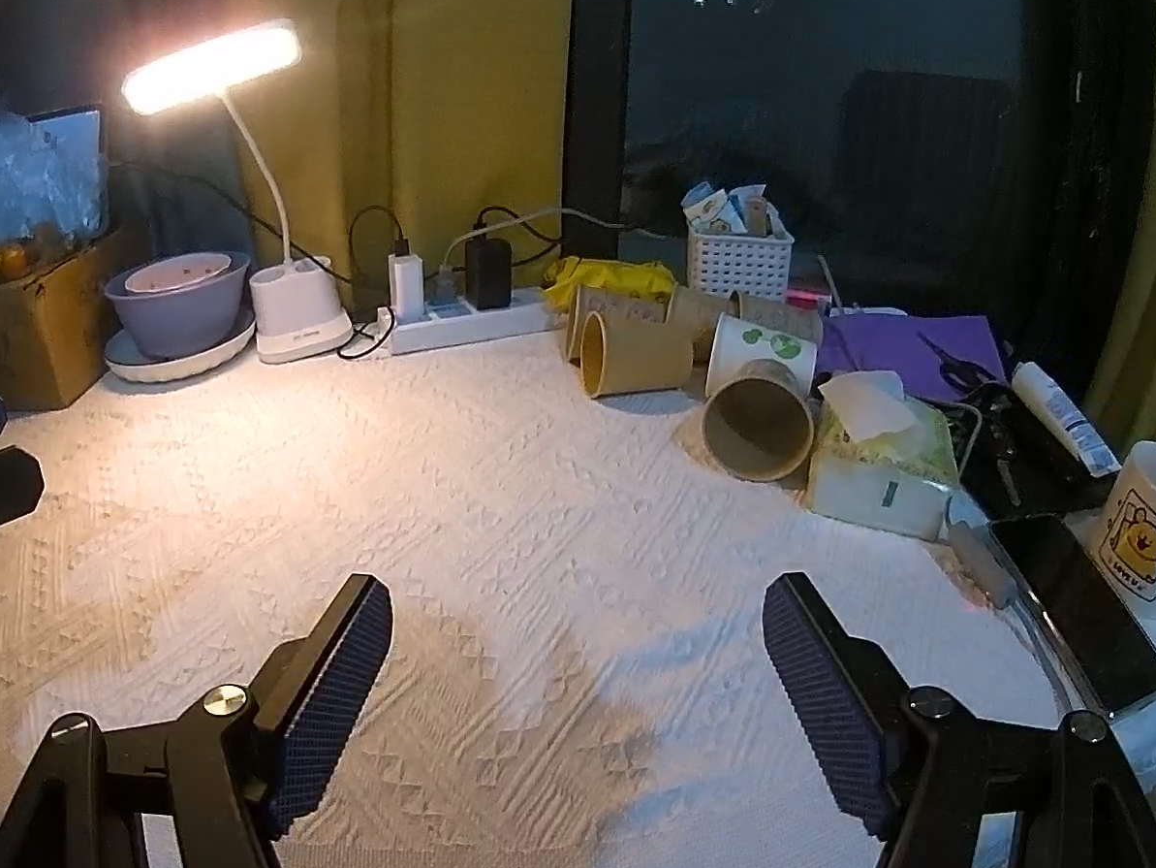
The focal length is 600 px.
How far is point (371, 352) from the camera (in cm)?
53.5
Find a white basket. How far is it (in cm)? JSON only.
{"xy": [722, 264], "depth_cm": 54.2}
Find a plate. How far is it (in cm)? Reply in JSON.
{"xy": [125, 360], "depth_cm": 47.2}
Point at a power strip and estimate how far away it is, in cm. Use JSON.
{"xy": [458, 320], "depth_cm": 57.0}
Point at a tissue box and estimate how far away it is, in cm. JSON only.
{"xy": [894, 482], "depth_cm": 31.7}
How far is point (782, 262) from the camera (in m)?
0.536
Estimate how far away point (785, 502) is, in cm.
36.5
